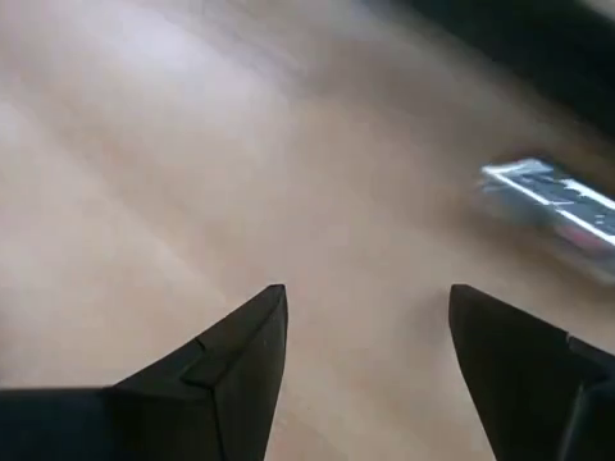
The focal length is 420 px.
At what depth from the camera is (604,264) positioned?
8.8cm

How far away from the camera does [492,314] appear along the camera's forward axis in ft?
0.274

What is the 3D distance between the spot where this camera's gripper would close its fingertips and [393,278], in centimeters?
1.0

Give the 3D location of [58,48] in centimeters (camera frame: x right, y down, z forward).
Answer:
(-8.6, -6.3, 14.9)

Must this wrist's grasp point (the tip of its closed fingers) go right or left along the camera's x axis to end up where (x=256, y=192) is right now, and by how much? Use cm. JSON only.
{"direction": "left", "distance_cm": 3.3}

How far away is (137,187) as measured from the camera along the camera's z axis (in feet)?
0.485

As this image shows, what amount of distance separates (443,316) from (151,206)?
10.2 centimetres

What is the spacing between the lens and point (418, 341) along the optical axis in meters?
0.116

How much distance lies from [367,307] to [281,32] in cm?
8.0

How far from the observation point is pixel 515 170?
84 mm

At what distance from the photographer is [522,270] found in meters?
0.099

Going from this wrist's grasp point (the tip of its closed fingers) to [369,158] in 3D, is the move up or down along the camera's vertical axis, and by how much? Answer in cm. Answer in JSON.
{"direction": "up", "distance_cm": 3.8}

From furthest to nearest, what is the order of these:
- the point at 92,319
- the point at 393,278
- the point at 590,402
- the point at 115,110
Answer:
the point at 92,319 > the point at 115,110 > the point at 393,278 > the point at 590,402

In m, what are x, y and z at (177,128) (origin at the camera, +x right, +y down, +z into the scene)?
(-0.041, -0.032, 0.135)

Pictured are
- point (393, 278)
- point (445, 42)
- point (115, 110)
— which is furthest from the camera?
point (115, 110)

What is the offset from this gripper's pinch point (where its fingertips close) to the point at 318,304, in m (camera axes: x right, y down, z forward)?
(-0.014, 0.004, 0.019)

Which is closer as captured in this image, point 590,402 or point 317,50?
point 590,402

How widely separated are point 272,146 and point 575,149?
7.7 cm

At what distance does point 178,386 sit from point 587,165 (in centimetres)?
9.3

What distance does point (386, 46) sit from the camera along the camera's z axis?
10.1 centimetres

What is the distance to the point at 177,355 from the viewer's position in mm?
71

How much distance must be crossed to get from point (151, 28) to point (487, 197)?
0.111m

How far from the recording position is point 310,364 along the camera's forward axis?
0.134 meters

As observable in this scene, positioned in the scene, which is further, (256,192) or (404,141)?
(256,192)

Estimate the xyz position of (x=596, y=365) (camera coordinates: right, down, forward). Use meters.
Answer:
(0.045, 0.021, 0.061)

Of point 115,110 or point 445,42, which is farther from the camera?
point 115,110

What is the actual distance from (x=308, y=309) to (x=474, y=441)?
0.201 ft
